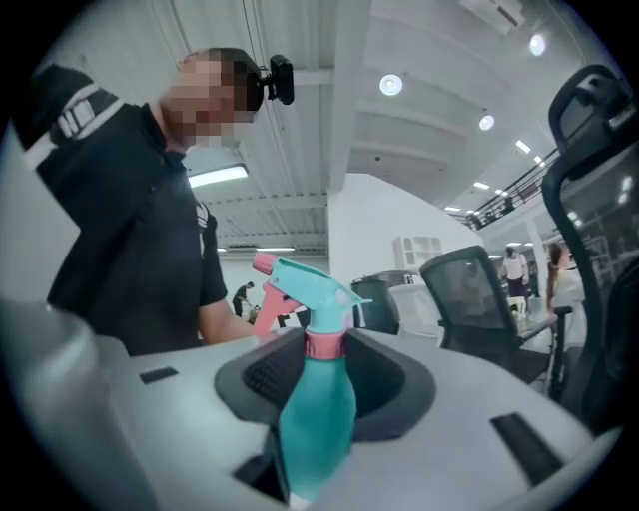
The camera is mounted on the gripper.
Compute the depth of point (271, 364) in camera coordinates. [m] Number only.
0.07
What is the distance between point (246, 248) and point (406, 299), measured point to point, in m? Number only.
5.15
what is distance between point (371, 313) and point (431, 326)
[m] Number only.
0.59
